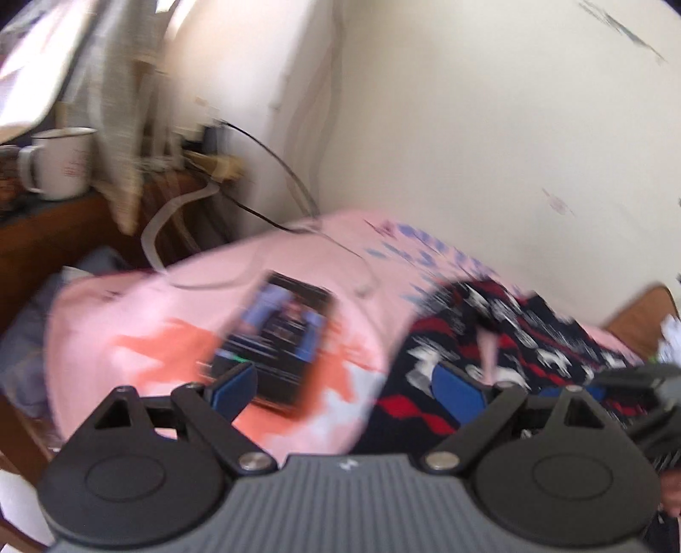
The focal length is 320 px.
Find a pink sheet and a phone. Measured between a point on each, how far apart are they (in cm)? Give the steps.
Pink sheet: at (179, 306), depth ~ 27.5 cm
Phone: at (279, 340), depth ~ 26.9 cm
Gap in the image plane ~ 10.6 cm
Depth gap = 27.5 - 26.9 = 0.6 cm
Distance = sqrt(gap in the image plane**2 + depth gap**2) = sqrt(10.6**2 + 0.6**2) = 10.6 cm
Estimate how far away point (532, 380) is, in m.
0.344
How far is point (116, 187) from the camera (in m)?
0.356
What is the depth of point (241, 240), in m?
0.614
